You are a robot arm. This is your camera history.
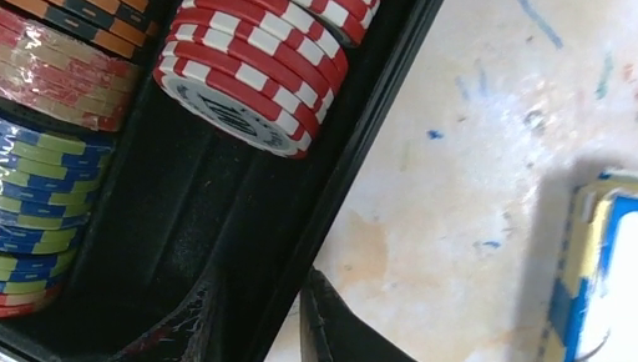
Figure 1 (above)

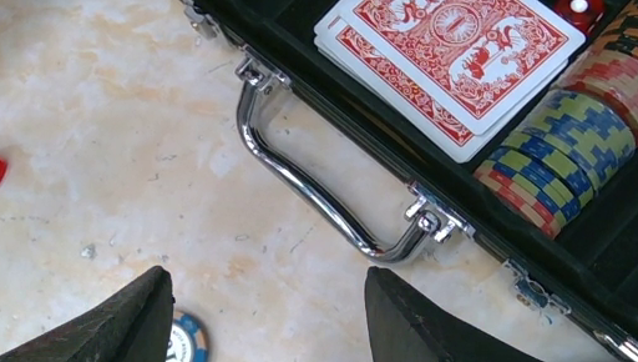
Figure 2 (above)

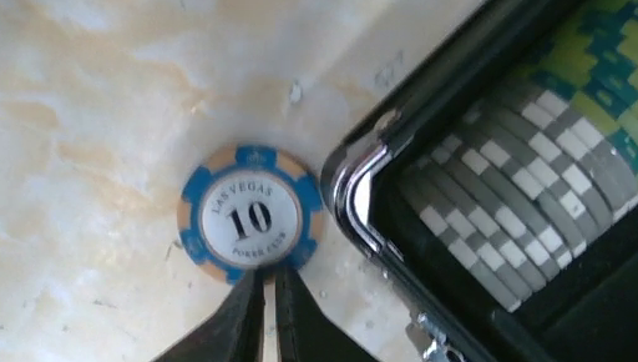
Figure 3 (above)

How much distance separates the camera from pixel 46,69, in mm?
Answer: 135
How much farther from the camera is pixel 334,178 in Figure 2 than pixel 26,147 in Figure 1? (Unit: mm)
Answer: 150
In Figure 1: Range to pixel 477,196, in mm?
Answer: 150
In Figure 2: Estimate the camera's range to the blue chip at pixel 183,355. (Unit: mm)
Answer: 247
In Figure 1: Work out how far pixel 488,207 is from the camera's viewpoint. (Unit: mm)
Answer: 150
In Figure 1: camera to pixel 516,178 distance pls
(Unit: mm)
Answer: 149
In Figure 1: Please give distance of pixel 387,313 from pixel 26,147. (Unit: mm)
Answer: 105
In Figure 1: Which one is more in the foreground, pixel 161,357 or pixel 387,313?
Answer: pixel 161,357
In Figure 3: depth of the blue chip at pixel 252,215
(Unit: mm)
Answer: 147
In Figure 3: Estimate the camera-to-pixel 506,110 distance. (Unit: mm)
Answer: 113
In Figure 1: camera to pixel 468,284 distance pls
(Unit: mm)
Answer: 154
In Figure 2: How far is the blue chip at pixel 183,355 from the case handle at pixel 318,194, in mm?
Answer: 99
